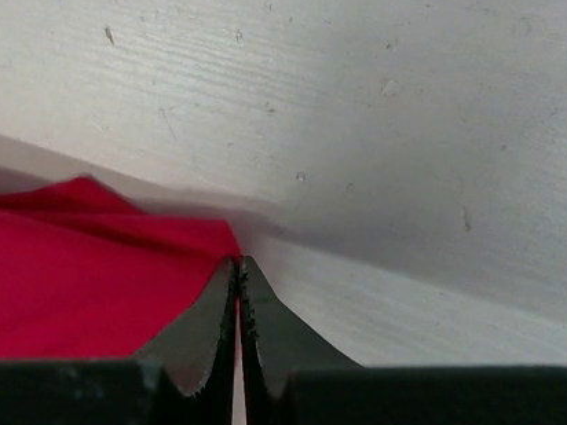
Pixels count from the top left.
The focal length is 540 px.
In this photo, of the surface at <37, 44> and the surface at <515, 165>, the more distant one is the surface at <37, 44>.
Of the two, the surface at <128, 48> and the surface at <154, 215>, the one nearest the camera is the surface at <128, 48>.
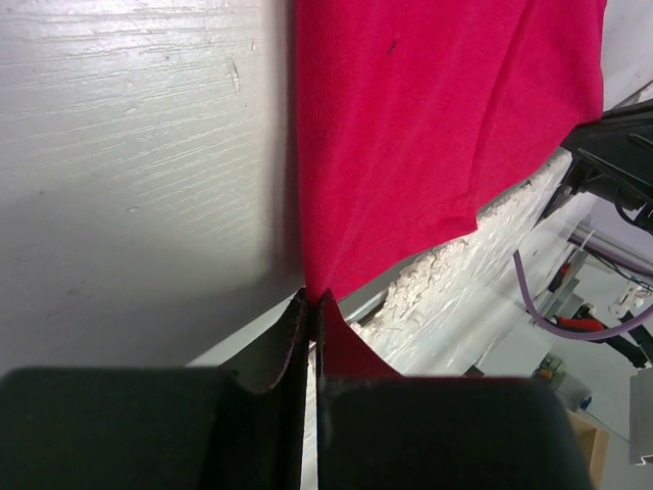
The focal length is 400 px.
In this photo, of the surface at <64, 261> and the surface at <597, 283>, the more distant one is the surface at <597, 283>.
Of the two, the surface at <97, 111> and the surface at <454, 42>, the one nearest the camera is the surface at <97, 111>.
